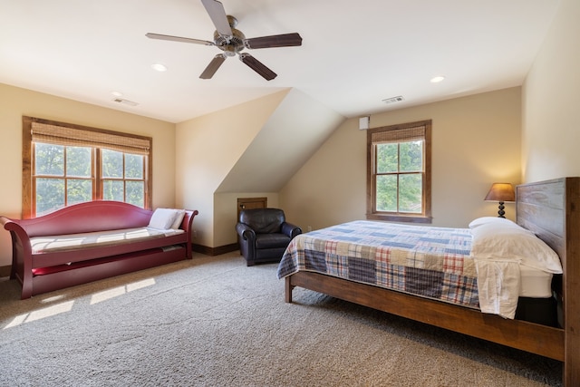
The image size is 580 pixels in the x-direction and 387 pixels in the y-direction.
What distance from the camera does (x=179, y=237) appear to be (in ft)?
13.4

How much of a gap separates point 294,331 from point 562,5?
330 cm

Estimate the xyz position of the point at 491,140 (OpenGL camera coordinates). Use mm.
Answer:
(2956, 771, -3506)

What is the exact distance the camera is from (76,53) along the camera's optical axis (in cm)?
251

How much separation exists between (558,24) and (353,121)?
9.65ft

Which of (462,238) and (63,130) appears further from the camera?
(63,130)

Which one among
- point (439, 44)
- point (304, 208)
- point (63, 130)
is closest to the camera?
point (439, 44)

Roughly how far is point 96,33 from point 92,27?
89mm

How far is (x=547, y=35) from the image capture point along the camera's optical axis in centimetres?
216

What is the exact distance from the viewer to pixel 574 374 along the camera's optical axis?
4.51 ft

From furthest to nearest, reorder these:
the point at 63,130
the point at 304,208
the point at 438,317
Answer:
the point at 304,208, the point at 63,130, the point at 438,317

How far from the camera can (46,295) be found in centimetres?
274

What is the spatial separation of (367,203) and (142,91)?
162 inches

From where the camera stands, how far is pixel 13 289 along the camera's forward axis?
113 inches

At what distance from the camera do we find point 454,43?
7.71 feet

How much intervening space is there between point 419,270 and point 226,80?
3.06 meters

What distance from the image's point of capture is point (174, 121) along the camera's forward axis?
5.10 metres

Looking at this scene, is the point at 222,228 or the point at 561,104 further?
the point at 222,228

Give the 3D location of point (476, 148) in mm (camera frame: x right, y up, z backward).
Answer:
(2817, 685, -3617)

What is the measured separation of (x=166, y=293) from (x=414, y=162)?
13.9 feet

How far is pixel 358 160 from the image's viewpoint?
4656 millimetres

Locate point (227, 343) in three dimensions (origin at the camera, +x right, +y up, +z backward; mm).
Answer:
(-493, -1188, -1900)
